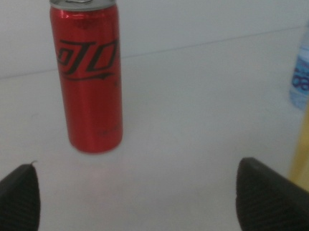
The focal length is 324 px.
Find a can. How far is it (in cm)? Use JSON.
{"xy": [87, 70], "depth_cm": 26.4}
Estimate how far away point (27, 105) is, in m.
0.411
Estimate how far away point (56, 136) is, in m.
0.357
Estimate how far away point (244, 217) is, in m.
0.111
